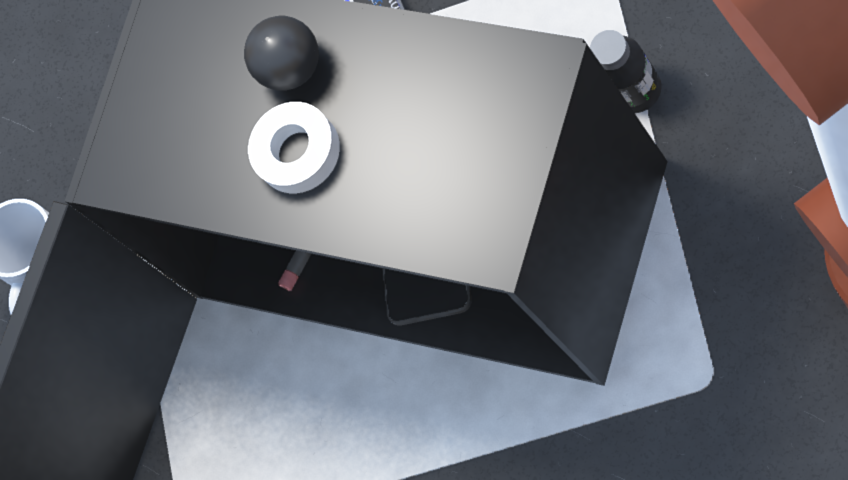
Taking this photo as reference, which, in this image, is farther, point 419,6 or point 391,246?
point 419,6

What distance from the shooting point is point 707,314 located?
6.729ft

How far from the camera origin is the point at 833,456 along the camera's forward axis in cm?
198.0

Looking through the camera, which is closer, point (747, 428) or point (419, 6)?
point (747, 428)

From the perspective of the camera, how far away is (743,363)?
2.028 m

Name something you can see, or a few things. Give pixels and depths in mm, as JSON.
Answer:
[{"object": "ball", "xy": [281, 53], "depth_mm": 1895}]

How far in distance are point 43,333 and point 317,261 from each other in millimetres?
283

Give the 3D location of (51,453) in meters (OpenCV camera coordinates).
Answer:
(-0.298, 0.171, 2.033)

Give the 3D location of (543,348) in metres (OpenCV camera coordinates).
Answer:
(0.098, 0.089, 2.077)

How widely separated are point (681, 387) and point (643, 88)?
0.250 metres

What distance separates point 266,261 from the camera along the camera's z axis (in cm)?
218.6

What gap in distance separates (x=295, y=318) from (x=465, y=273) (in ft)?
1.152

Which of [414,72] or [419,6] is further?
[419,6]

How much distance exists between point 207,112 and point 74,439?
0.992 feet

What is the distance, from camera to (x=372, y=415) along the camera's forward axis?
6.940 ft

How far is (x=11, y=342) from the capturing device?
1.952 meters

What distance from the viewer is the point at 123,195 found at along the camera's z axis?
6.436 feet

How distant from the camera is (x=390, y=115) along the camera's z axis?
1908mm
